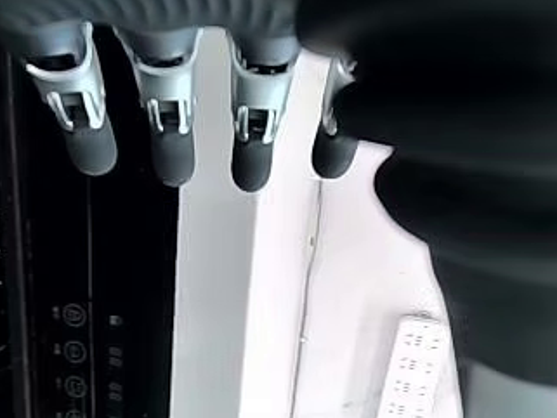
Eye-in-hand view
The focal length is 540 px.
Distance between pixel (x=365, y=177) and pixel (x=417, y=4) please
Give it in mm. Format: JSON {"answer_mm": 704}
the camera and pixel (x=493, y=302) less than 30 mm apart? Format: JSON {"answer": false}
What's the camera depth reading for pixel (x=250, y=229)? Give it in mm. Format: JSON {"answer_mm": 246}
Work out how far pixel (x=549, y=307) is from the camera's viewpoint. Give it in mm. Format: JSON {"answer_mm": 63}
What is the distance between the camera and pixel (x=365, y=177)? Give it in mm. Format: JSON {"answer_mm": 753}
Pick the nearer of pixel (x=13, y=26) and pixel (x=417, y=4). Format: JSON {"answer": "pixel (x=417, y=4)"}
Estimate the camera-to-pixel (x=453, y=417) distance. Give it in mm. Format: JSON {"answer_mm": 794}
